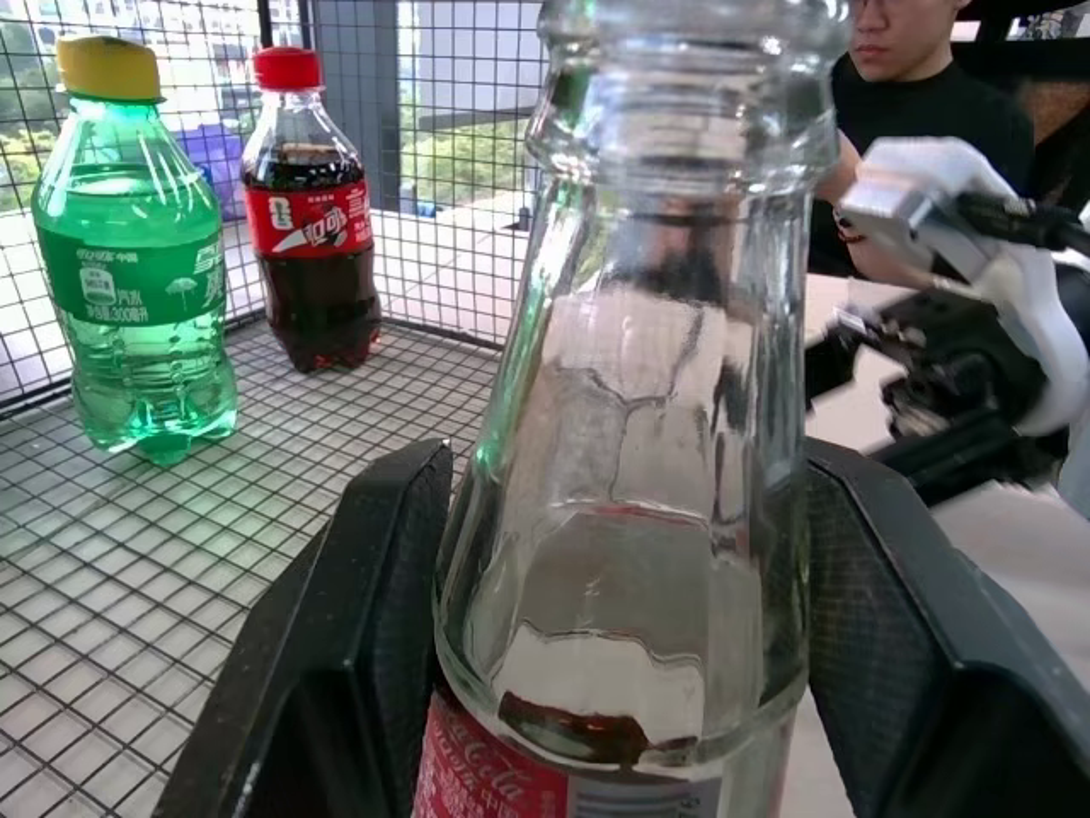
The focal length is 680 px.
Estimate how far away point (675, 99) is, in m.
0.068
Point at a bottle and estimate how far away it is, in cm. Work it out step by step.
Position in the image: (126, 213)
Endpoints: (87, 37), (181, 458)
Size in the image = √((181 − 87)² + (458 − 37)²) = 431 px
Actual size ≈ 16.0 cm
Distance from the camera = focal length × actual size ÷ size in the image = 680 × 16.0 ÷ 431 = 25.2 cm
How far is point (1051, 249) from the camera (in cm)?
17.2
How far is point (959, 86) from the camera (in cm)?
86.8
